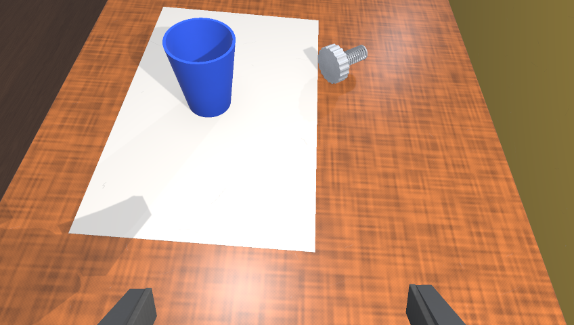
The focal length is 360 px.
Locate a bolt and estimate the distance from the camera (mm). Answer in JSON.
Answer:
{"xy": [339, 61], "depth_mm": 445}

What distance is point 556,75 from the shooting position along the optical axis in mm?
563

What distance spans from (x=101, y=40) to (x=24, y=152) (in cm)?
88.3

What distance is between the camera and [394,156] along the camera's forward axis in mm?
422

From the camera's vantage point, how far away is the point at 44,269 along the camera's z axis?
1.076 ft

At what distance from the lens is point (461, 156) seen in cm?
42.8

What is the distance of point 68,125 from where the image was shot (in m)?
0.42

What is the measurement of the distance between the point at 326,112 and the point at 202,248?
22.2cm

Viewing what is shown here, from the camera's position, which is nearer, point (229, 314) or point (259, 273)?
point (229, 314)

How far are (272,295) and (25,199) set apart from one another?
10.44 inches

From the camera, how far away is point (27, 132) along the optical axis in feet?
3.94

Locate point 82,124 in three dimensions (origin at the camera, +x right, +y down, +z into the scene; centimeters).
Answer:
(-23.7, -4.4, 42.1)

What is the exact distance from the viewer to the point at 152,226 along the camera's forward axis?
357 mm

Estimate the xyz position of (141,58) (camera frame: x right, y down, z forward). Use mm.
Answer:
(-195, -139, 488)

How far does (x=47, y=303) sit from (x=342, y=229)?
0.895 feet

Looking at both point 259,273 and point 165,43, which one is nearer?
point 259,273

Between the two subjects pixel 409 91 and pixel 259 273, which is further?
pixel 409 91

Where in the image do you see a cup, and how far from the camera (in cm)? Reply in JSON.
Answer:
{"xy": [202, 77], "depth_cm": 37.3}

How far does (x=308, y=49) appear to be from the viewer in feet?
1.70
